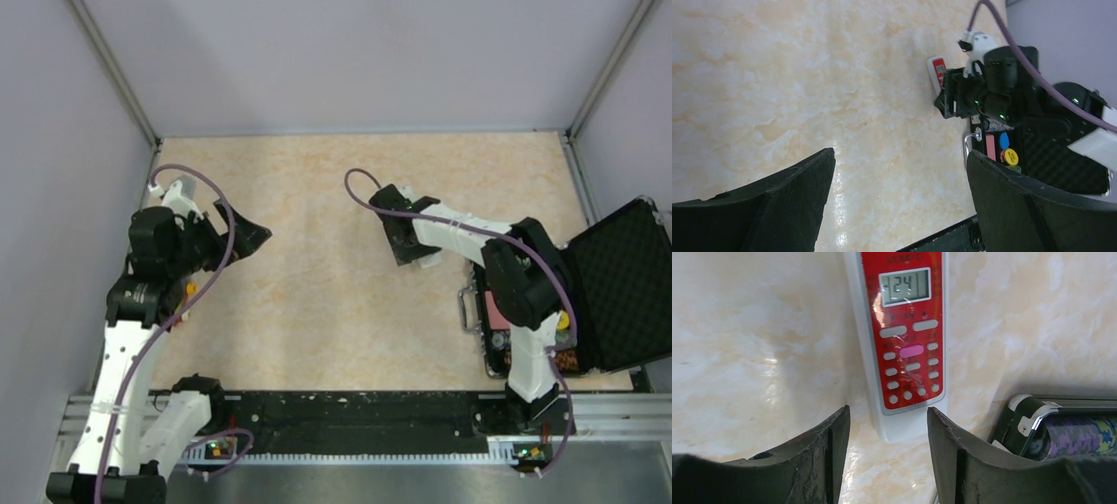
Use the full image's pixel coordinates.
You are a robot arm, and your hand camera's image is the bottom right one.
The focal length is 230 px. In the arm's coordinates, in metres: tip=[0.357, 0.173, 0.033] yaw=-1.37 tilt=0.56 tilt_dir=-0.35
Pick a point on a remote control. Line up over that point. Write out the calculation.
Remote control: at (902, 341)
Spot straight below the gripper: (888, 411)
Offset right in the image ≈ 0.006 m
Offset up in the image ≈ 0.047 m
Image right, in the arm's axes = (cos(yaw), sin(yaw)) = (cos(-1.37), sin(-1.37)) = (0.199, -0.980)
Image up, in the arm's axes = (-sin(yaw), cos(yaw)) = (0.980, 0.199)
Move = offset right × image right + offset up × image up = 0.006 × (0.199, -0.980) + 0.047 × (0.980, 0.199) = (0.047, 0.003) m
Goal = tip + move = (0.357, 0.173) + (0.047, 0.003) = (0.404, 0.176) m
Length of the move = √(0.047² + 0.003²) = 0.047 m
Lined up before moving (within 0.02 m)? 0.047 ≥ 0.02, so no
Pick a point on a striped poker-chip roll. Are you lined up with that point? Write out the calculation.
Striped poker-chip roll: at (1076, 436)
Spot straight below the gripper: (888, 411)
Offset right in the image ≈ 0.157 m
Offset up in the image ≈ -0.040 m
Image right, in the arm's axes = (cos(yaw), sin(yaw)) = (cos(-1.37), sin(-1.37)) = (0.199, -0.980)
Image up, in the arm's axes = (-sin(yaw), cos(yaw)) = (0.980, 0.199)
Move = offset right × image right + offset up × image up = 0.157 × (0.199, -0.980) + (-0.040) × (0.980, 0.199) = (-0.008, -0.162) m
Goal = tip + move = (0.357, 0.173) + (-0.008, -0.162) = (0.349, 0.011) m
Length of the move = √((-0.008)² + (-0.162)²) = 0.162 m
Lined up (within 0.02 m)? 0.162 ≥ 0.02, so no
